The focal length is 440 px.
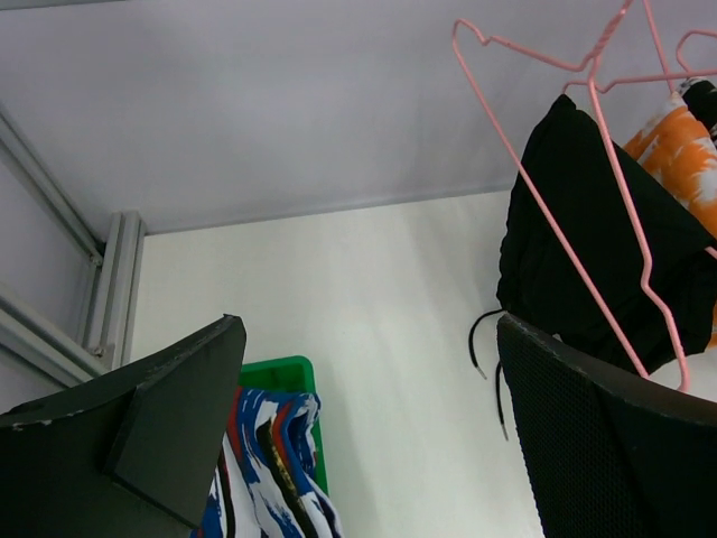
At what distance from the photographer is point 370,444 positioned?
54.0cm

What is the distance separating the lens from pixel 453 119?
0.69 m

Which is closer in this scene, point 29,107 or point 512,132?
point 29,107

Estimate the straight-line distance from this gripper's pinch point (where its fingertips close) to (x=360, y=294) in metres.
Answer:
0.52

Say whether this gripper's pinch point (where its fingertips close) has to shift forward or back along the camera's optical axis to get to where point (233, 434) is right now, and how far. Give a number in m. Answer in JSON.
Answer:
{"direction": "forward", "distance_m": 0.299}

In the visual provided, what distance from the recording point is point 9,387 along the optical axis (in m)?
0.43

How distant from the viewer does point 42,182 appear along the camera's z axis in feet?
1.98

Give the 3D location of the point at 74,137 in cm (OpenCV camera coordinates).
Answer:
(-39.2, -17.9, 58.6)

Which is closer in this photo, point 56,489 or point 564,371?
point 56,489

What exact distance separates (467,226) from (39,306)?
643 mm

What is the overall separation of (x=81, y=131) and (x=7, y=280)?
8.41 inches

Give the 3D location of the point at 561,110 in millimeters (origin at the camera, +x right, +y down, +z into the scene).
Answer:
(219, -176, 481)

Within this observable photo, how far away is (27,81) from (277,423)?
500mm

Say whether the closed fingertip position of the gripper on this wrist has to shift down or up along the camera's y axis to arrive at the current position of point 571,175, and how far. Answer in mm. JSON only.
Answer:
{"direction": "up", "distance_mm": 116}

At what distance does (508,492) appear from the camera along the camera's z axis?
1.672 feet

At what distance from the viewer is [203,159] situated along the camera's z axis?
656mm

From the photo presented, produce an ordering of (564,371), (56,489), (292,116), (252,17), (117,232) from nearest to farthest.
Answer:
(56,489)
(564,371)
(252,17)
(292,116)
(117,232)

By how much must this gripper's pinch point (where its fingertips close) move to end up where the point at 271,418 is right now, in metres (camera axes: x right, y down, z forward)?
(-0.091, 0.125, 0.274)

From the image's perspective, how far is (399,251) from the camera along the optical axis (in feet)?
2.36

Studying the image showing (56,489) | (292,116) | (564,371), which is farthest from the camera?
(292,116)

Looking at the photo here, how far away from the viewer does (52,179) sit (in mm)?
622

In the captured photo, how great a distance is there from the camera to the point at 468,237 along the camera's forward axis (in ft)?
2.42

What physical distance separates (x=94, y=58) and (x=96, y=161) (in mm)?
160

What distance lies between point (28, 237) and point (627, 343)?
0.73 meters

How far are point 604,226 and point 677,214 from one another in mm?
63

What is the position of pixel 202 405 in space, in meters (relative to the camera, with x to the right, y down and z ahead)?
(-0.042, 0.036, 0.114)
